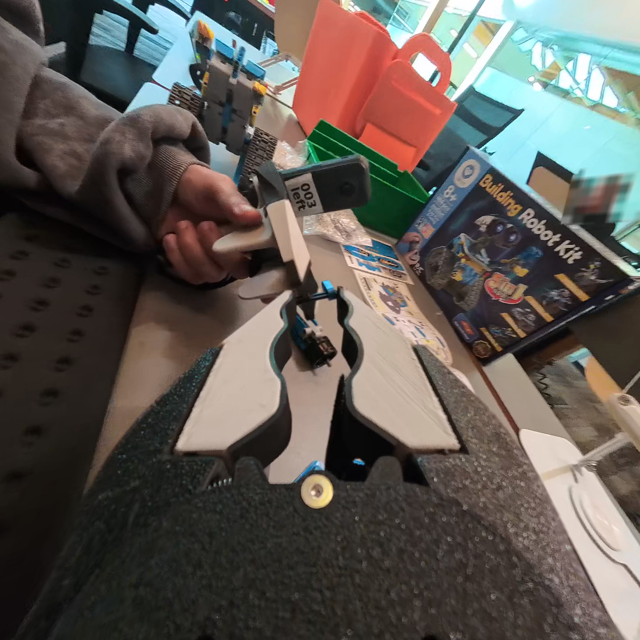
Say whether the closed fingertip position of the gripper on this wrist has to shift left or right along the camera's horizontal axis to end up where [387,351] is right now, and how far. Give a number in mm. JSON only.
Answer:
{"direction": "right", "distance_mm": 24}

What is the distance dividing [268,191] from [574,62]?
6035 millimetres

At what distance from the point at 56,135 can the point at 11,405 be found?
19.4cm

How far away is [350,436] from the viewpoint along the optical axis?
0.247 feet

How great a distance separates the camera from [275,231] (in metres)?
0.161

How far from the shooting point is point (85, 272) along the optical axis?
0.688 ft

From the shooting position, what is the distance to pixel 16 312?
0.563 ft

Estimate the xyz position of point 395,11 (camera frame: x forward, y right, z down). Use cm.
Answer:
(434.9, 121.7, -499.7)

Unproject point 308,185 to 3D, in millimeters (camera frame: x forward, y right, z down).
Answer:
(258, -11, -130)

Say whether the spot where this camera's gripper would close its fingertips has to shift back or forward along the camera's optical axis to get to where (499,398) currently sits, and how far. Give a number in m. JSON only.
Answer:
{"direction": "forward", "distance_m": 0.290}

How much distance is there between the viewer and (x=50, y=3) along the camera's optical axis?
25.36 inches

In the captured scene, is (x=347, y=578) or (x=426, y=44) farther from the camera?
(x=426, y=44)

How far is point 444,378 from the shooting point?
0.265 feet

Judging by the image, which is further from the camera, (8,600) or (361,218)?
(361,218)

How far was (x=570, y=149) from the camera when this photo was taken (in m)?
3.446

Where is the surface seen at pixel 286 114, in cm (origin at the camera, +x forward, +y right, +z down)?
(86.8, -10.9, -66.4)

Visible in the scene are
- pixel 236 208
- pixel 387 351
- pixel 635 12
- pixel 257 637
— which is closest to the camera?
pixel 257 637

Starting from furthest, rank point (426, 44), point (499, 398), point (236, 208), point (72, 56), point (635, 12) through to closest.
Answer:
1. point (635, 12)
2. point (72, 56)
3. point (426, 44)
4. point (499, 398)
5. point (236, 208)

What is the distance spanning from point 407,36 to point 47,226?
6309mm

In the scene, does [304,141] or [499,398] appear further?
[304,141]

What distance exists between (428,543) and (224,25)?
10.654ft

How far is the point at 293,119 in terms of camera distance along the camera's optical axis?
2.867ft

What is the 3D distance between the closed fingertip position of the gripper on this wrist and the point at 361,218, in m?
0.499

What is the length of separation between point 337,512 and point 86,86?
1255 mm

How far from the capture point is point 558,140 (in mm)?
3553

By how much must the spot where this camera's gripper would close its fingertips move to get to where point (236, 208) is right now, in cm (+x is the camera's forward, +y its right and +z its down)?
(4.3, -6.0, -6.6)

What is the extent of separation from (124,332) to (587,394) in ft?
12.428
